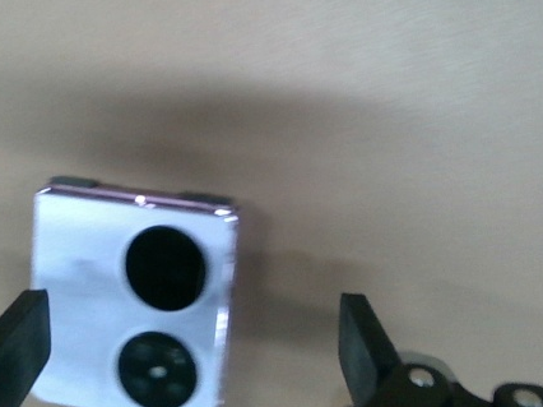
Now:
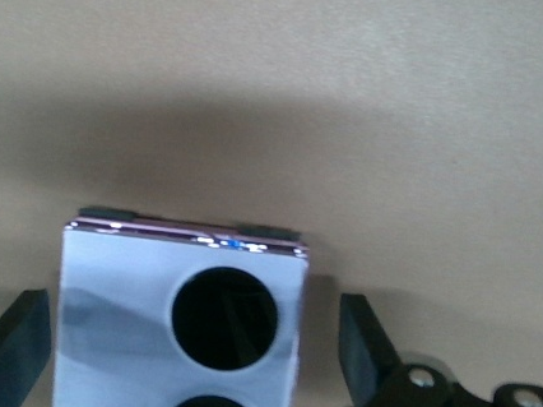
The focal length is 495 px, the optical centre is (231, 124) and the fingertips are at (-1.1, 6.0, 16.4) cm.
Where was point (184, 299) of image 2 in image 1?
[133, 253]
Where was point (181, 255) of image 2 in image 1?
[128, 216]
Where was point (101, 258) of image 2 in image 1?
[65, 218]
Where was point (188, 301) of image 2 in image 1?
[136, 255]
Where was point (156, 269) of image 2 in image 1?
[108, 228]
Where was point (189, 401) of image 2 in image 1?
[137, 336]
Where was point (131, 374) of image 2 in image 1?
[90, 315]
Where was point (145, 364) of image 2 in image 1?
[101, 306]
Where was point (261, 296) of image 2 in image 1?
[196, 251]
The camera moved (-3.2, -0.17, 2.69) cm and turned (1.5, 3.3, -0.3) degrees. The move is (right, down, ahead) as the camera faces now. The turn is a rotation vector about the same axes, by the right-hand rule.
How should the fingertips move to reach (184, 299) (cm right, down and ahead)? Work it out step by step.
In image 1: (133, 253)
Lens distortion: small
Corrected for the turn = (133, 253) rotated by (-1.5, -3.3, 0.3) degrees = (101, 268)
Parallax in x = 101 − 184 = -83 px
Pixels from centre = 101 − 231 = -130 px
Depth = (focal length × move right − pixels from centre × move ahead) ÷ parallax = (495 × (-3.2) − (-130) × 2.69) ÷ (-83) = (-1584 − (-349.7)) ÷ (-83) = -1234.3 ÷ (-83) = 14.9 cm
Right of the camera = (x − centre x) × depth ÷ focal length = (184 − 231) × 14.9 ÷ 495 = -1.4 cm
Down from the camera = (y − centre y) × depth ÷ focal length = (299 − 124) × 14.9 ÷ 495 = 5.3 cm
From the fingertips = (right, down, depth) − fingertips = (-1.4, 5.3, 14.9) − (-1.1, 6.0, 16.4) = (-0.3, -0.7, -1.5) cm
Between the fingers? yes
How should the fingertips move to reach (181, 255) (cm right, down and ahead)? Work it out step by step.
In image 1: (128, 216)
Lens distortion: small
Corrected for the turn = (128, 216) rotated by (-1.5, -3.3, 0.3) degrees = (97, 230)
Parallax in x = 97 − 181 = -84 px
Pixels from centre = 97 − 231 = -134 px
Depth = (focal length × move right − pixels from centre × move ahead) ÷ parallax = (495 × (-3.2) − (-134) × 2.69) ÷ (-84) = (-1584 − (-360.46)) ÷ (-84) = -1223.54 ÷ (-84) = 14.6 cm
Right of the camera = (x − centre x) × depth ÷ focal length = (181 − 231) × 14.6 ÷ 495 = -1.5 cm
Down from the camera = (y − centre y) × depth ÷ focal length = (255 − 124) × 14.6 ÷ 495 = 3.9 cm
From the fingertips = (right, down, depth) − fingertips = (-1.5, 3.9, 14.6) − (-1.1, 6.0, 16.4) = (-0.4, -2.1, -1.8) cm
Between the fingers? no
